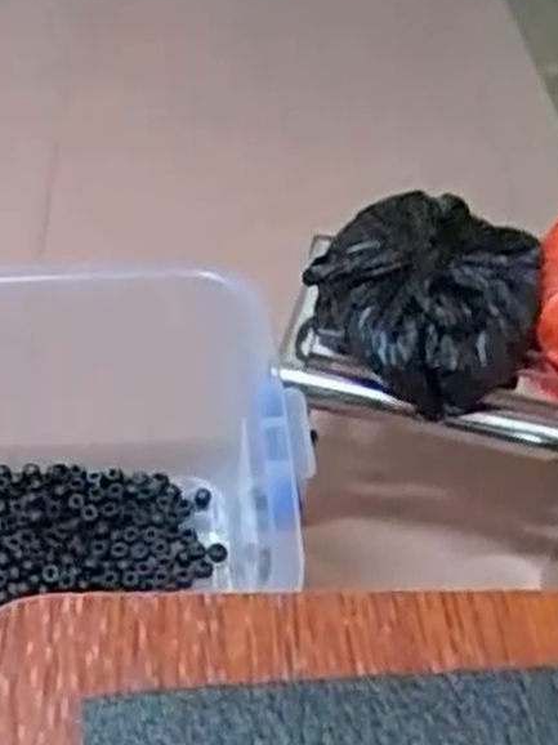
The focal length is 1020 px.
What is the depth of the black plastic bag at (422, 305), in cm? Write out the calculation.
Endpoints: (340, 229), (525, 363)
True span ≈ 18.7 cm
Span in the image = √((525 − 340)² + (363 − 229)²) = 228 px
Distance = focal length × true span ÷ span in the image = 1020 × 18.7 ÷ 228 = 83.7 cm
